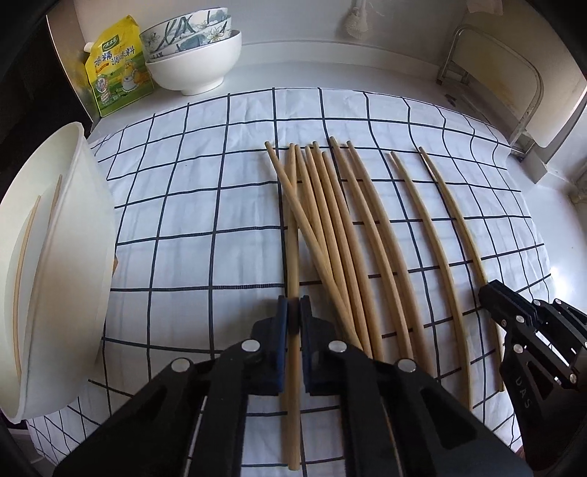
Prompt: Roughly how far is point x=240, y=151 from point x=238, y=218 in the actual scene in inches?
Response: 2.7 inches.

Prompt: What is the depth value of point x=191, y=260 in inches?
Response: 5.5 inches.

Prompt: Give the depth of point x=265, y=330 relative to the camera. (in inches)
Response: 3.7 inches.

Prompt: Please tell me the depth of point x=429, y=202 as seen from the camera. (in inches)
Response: 6.3 inches.

